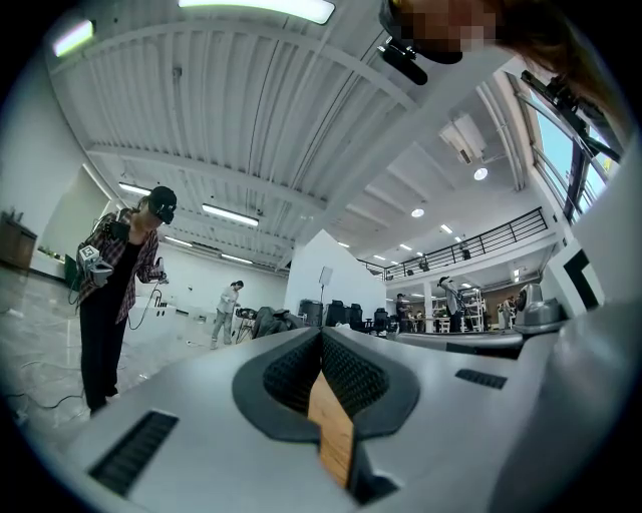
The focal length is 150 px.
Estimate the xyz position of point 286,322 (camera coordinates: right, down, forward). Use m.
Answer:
(-0.147, 0.293, 0.612)

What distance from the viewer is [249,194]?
2.59 m

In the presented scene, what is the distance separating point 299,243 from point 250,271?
208.6 centimetres

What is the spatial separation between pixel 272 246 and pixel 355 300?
117.32 inches

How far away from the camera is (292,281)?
3.57 metres

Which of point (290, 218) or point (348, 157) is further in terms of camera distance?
point (290, 218)

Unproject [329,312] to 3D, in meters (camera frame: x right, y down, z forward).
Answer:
(0.224, 1.469, 3.693)

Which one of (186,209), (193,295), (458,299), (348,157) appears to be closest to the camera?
(348,157)

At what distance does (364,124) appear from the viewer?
1.40 meters

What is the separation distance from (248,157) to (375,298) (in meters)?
5.11

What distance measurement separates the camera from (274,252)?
4.78 m

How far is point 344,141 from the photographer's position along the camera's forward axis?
1646mm

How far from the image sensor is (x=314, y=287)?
12.524 ft

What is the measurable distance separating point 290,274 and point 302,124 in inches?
116.80

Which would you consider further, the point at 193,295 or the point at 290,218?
the point at 193,295

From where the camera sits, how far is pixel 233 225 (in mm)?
3504

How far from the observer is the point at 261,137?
5.244ft

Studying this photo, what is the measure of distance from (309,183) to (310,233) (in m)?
1.25

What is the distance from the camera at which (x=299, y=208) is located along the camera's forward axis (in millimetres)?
2902

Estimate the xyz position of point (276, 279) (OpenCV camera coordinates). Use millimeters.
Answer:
(-1497, 841, 4983)

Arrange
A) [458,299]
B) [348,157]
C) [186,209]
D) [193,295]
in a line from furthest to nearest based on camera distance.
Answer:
[193,295] → [186,209] → [458,299] → [348,157]

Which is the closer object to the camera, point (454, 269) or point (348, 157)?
point (348, 157)

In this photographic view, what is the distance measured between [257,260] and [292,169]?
345.3cm
